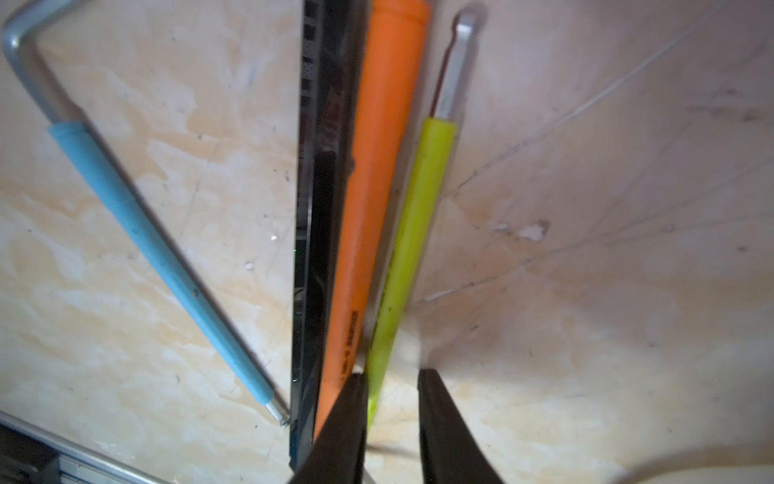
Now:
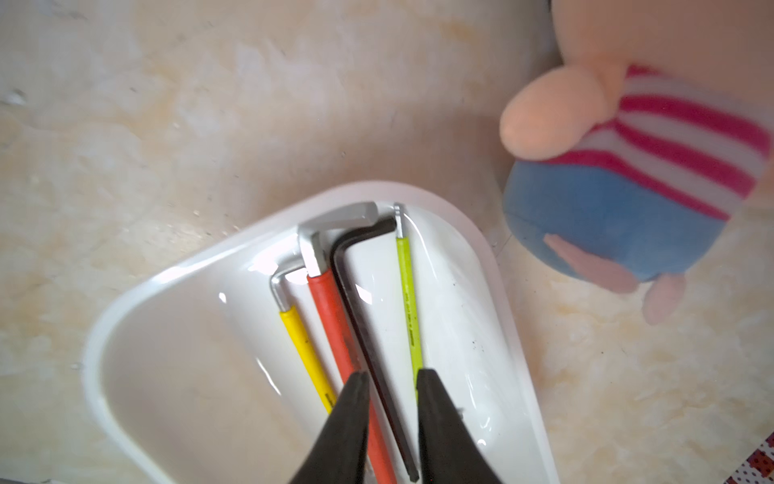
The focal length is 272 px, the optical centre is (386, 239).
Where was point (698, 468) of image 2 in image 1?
out of view
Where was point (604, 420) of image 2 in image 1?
out of view
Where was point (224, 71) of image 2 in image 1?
out of view
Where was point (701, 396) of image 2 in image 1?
out of view
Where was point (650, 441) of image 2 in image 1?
out of view
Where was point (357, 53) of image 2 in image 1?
out of view
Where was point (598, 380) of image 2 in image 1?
out of view
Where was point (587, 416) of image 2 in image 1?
out of view
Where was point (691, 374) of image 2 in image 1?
out of view
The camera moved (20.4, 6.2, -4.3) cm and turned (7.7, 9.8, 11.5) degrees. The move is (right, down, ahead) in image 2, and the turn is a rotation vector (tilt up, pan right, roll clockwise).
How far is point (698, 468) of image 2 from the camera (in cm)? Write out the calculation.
In image 1: out of view, so can't triangulate
Estimated depth ~ 26.2 cm
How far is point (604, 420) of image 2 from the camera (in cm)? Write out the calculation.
In image 1: out of view, so can't triangulate
Estimated depth ~ 22.4 cm
